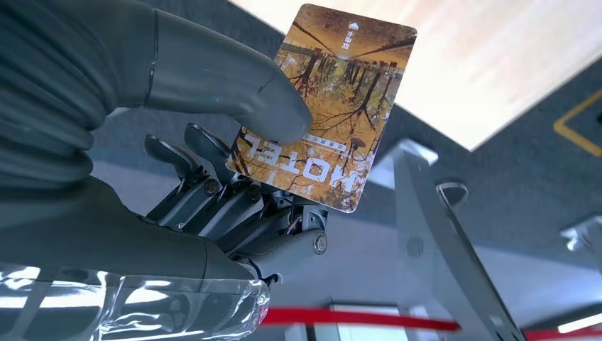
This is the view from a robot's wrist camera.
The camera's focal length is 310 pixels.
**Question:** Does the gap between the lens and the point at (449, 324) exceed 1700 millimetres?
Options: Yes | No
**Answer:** No

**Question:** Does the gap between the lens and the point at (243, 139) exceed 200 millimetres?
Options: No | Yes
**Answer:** No

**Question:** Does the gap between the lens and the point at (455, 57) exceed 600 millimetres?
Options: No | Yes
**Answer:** No

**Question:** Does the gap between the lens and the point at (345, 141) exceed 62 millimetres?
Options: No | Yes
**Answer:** Yes

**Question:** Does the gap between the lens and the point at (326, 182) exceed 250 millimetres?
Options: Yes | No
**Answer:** No

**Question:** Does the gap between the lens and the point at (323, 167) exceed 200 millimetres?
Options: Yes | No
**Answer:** No

